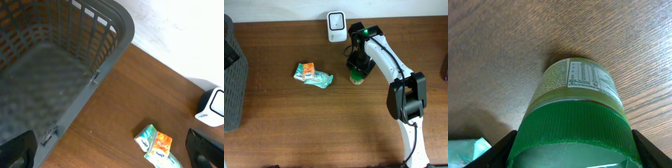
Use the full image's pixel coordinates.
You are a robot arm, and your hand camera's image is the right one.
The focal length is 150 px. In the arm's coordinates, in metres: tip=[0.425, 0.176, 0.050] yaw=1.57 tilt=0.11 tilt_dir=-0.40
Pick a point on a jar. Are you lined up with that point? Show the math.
Jar: at (577, 84)
Going straight down, the gripper lands at: (574, 90)
Error right in the image ≈ 0.003 m
Error up in the image ≈ 0.033 m
Image right, in the arm's axes = (cos(yaw), sin(yaw)) = (cos(1.57), sin(1.57)) = (0.001, 1.000)
Image up, in the arm's axes = (-sin(yaw), cos(yaw)) = (-1.000, 0.001)
Move = error right · image right + error up · image up = 0.003 · (0.001, 1.000) + 0.033 · (-1.000, 0.001) = (-0.033, 0.003) m
New position = tip + move = (0.425, 0.176) + (-0.033, 0.003) = (0.392, 0.179) m
Length of the move = √((-0.033)² + 0.003²) = 0.033 m
Lined up (within 0.02 m)? 0.033 ≥ 0.02, so no
